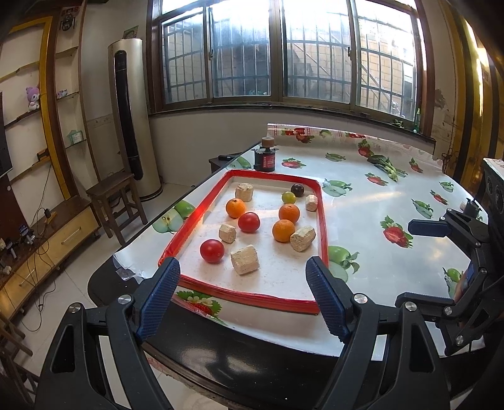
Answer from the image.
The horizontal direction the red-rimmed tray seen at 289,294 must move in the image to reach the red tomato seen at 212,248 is left.
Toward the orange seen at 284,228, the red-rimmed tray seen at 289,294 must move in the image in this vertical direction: up.
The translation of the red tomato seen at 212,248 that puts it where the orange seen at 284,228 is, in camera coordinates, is 99 mm right, 22 mm up and 31 mm forward.
